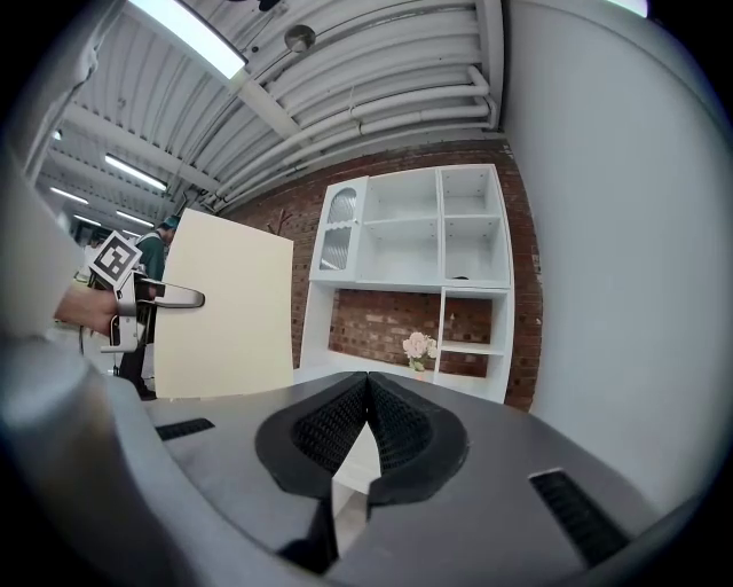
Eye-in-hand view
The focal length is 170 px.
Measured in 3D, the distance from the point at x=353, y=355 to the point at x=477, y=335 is 31 inches.
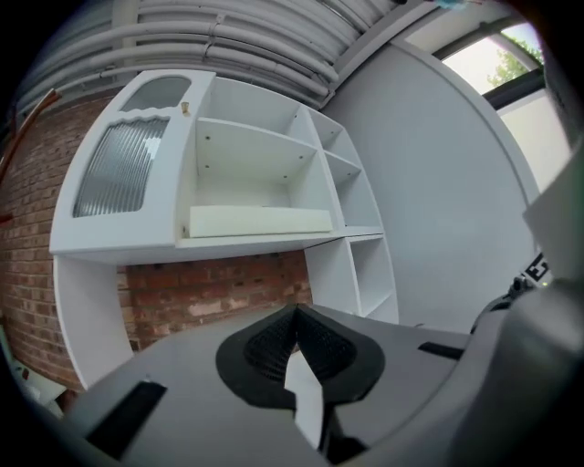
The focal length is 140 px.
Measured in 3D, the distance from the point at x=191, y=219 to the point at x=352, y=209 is 26 inches.
